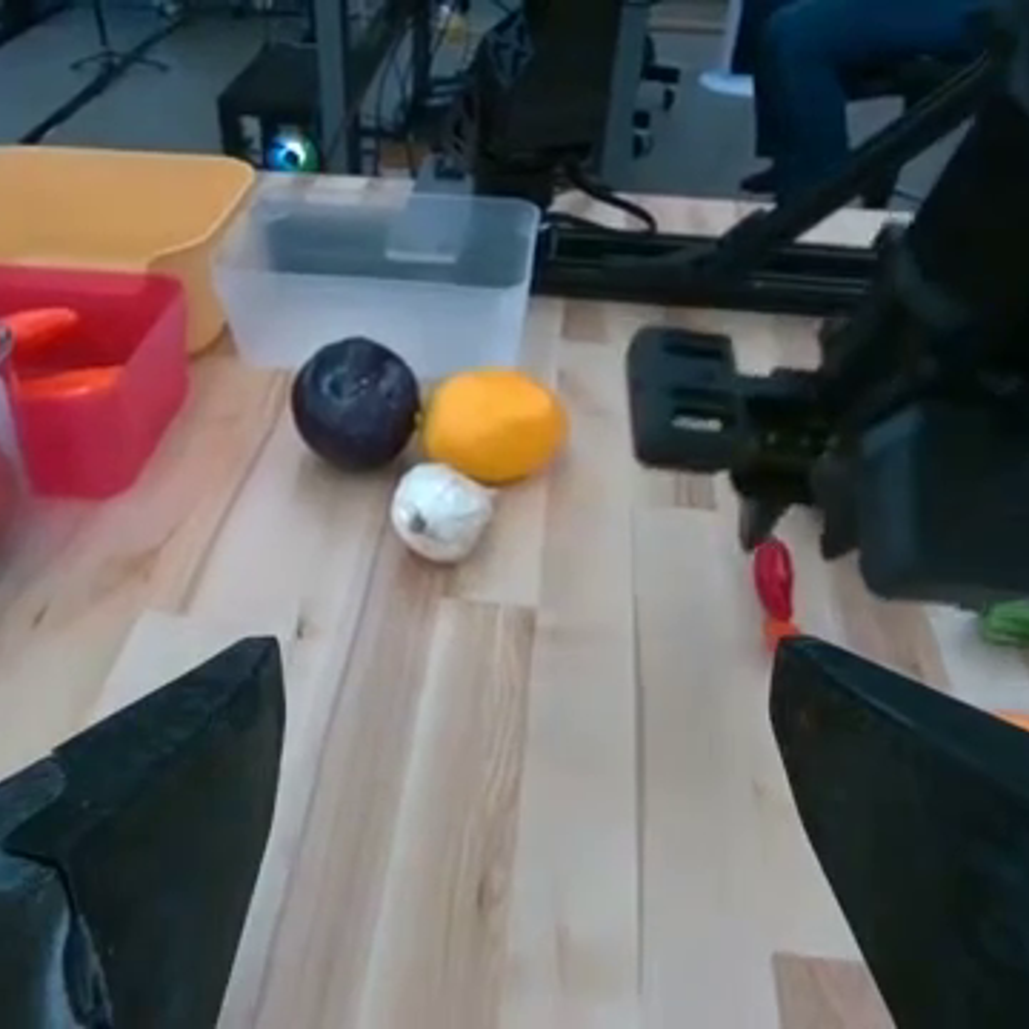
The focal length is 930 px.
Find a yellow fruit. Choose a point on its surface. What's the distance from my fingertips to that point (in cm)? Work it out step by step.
Where the fingertips would meet: at (529, 686), depth ≈ 11.0 cm
Yellow fruit: at (495, 418), depth ≈ 46.1 cm
Forward = object depth − fingertip depth = 46.1 − 11.0 = 35.1 cm
Right of the fingertips ≈ 1.6 cm
Down from the fingertips ≈ -7.1 cm
Straight-line distance = √(forward² + right² + down²) = √(35.1² + 1.6² + (-7.1)²) = 35.8 cm
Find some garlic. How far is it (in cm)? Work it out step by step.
Position in the image: (444, 501)
Edge pixels: (395, 491), (481, 535)
Size in the image = √((481 − 395)² + (535 − 491)²) = 97 px
Real size ≈ 4.5 cm
Distance from the camera = focal length × real size ÷ size in the image = 930 × 4.5 ÷ 97 = 43.1 cm
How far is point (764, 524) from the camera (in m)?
0.37
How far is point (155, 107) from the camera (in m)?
3.28
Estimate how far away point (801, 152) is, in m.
1.89
